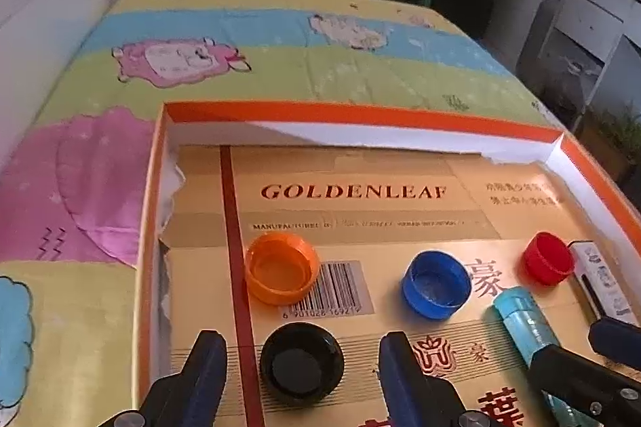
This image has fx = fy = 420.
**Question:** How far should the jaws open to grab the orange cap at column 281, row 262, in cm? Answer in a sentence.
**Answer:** The estimated width of the orange cap at column 281, row 262 is 3.1 centimetres.

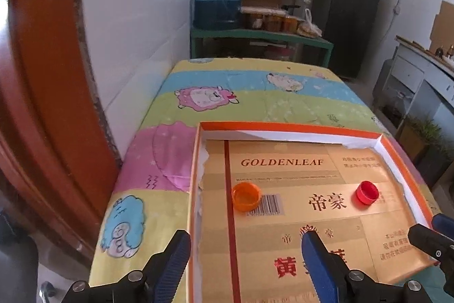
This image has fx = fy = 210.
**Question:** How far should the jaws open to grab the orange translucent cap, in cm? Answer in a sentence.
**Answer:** The estimated width of the orange translucent cap is 3.0 centimetres.

